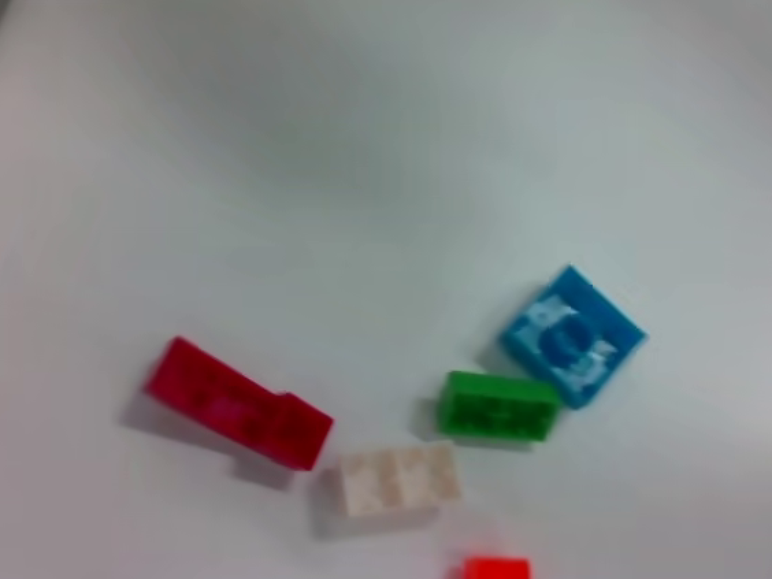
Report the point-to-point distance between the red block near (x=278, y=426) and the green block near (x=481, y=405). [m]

0.057

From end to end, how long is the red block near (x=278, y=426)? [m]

0.048

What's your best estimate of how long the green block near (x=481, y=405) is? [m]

0.034

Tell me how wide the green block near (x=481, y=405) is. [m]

0.018

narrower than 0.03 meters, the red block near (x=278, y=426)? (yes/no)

Yes.

